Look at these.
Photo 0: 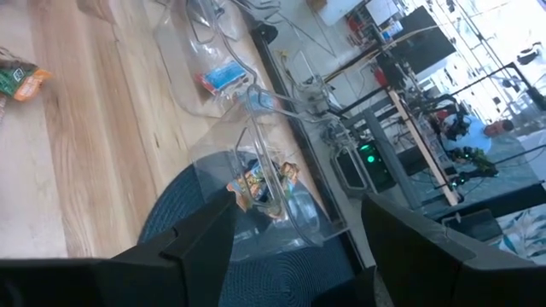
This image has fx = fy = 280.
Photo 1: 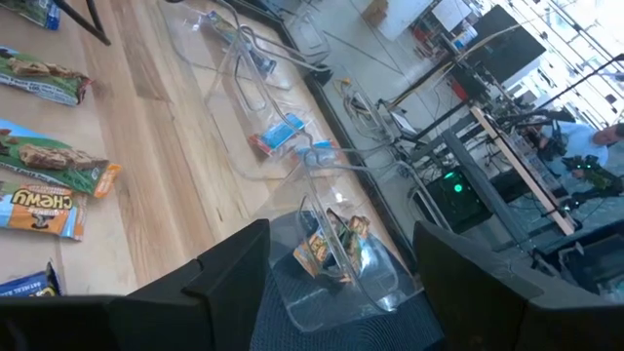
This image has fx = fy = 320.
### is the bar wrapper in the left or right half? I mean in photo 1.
left

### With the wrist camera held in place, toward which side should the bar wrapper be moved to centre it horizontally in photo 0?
right

